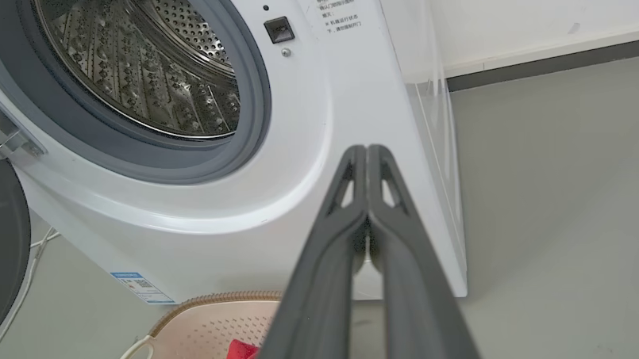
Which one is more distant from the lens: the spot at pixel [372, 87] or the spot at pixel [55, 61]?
The spot at pixel [55, 61].
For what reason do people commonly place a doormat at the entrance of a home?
People commonly place a doormat there so that dirt and moisture can be wiped from shoes before entering.
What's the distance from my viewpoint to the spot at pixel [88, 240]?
67.5 centimetres.
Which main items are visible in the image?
Washing machine, basket, red item, gripper jaws, cable
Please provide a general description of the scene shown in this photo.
A white front-loading appliance with a metal drum stands on a plain grey floor beside a pale wall. A light pinkish basket holding something red sits in front of it, and the dark grey jaws of a gripper extend into the view from the bottom.
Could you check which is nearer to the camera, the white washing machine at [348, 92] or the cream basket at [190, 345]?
The white washing machine.
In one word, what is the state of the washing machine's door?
Open
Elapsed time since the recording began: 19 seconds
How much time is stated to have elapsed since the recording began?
The stated elapsed time is 19 seconds.
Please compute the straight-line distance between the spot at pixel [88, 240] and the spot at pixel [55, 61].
28.7 centimetres.
